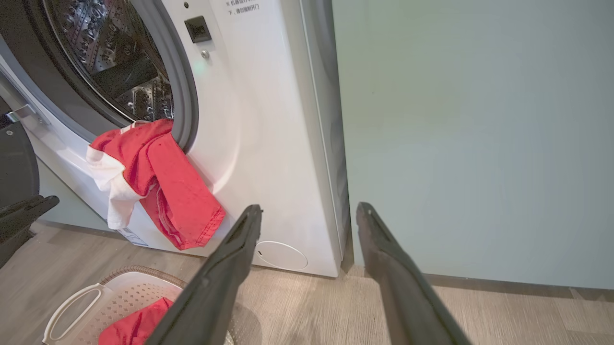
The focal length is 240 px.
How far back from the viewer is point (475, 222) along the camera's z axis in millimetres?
297

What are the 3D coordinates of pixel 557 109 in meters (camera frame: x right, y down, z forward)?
(0.217, -0.055, 0.192)

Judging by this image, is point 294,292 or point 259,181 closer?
point 259,181

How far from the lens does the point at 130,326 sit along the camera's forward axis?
43.8 centimetres

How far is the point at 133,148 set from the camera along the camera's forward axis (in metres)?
0.373

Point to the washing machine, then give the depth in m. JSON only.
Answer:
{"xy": [268, 144], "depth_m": 0.282}

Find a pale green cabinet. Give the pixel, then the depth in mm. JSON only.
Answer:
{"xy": [479, 144], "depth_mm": 228}

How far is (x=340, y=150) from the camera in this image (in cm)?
29.3

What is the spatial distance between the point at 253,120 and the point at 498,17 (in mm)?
231

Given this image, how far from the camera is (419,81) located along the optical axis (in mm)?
202

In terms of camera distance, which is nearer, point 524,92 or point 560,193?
point 524,92

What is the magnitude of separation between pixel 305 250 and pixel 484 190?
0.968 ft

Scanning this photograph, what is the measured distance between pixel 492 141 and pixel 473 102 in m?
0.049

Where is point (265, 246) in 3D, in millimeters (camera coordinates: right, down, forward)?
(-82, 146, 461)

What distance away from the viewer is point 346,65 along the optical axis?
0.681ft

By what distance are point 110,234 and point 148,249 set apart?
226 millimetres

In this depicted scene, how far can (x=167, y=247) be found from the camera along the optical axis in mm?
608

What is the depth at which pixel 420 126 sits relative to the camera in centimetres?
22.9

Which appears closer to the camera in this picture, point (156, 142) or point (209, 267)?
point (209, 267)
